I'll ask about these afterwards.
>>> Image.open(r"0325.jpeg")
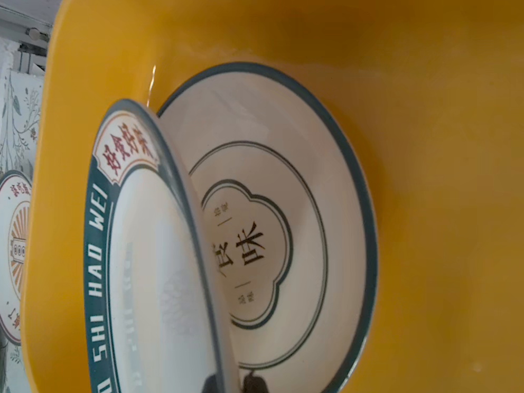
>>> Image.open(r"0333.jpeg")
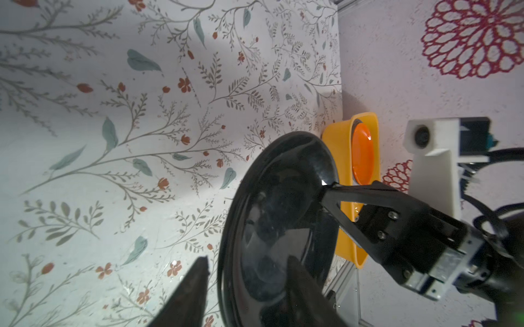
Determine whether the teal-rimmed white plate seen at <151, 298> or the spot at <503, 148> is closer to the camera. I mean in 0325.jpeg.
The spot at <503, 148>.
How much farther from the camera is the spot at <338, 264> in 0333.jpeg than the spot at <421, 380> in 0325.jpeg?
15.3 inches.
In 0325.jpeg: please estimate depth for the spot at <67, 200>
9.1 inches.
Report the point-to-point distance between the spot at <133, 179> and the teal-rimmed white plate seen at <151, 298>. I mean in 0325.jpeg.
2.1 inches.
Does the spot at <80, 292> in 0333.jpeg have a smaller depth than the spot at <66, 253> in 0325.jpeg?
Yes.
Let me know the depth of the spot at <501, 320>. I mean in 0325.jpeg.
5.4 inches.
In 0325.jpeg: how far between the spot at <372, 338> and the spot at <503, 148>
3.5 inches.
